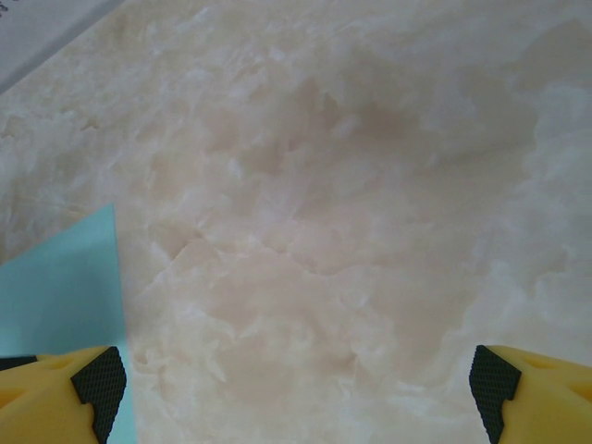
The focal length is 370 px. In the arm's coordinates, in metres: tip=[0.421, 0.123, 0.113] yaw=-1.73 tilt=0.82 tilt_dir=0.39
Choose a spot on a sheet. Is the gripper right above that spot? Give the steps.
Sheet: pixel (55, 296)
Going straight down, the gripper lands at: (397, 335)
Error right in the picture ≈ -0.296 m
Error up in the picture ≈ 0.025 m
Picture right, in the arm's axes = (cos(yaw), sin(yaw)) = (cos(-1.73), sin(-1.73)) = (-0.159, -0.987)
Picture up, in the arm's axes = (-sin(yaw), cos(yaw)) = (0.987, -0.159)
Move = error right × picture right + error up × picture up = -0.296 × (-0.159, -0.987) + 0.025 × (0.987, -0.159) = (0.072, 0.288) m
New position = tip + move = (0.421, 0.123) + (0.072, 0.288) = (0.493, 0.411) m
Length of the move = √(0.072² + 0.288²) = 0.297 m
Lined up (within 0.02 m)? 0.297 ≥ 0.02, so no
